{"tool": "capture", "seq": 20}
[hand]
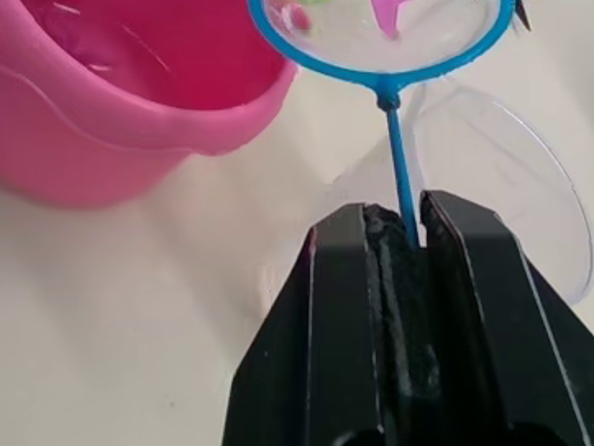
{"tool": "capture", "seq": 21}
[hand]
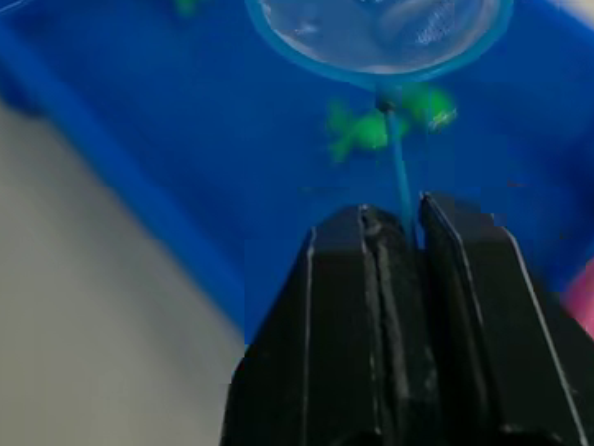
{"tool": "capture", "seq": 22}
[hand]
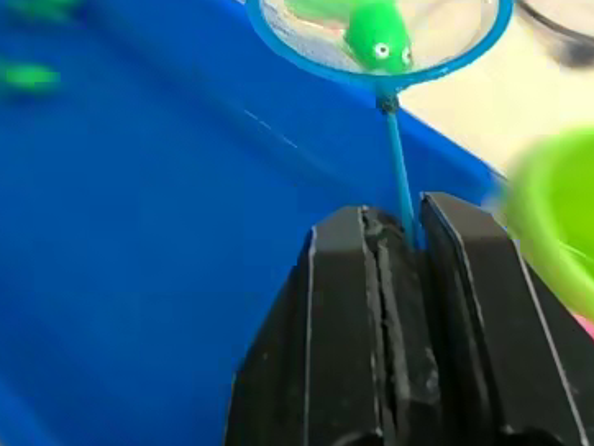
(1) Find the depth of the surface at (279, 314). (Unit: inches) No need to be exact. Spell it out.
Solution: three inches
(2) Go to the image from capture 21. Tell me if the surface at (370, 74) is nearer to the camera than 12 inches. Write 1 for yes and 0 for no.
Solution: 1
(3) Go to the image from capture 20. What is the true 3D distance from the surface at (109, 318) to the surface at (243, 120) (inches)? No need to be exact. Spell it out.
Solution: four inches
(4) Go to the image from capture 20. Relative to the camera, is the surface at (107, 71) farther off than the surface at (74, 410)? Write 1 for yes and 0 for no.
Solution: 1
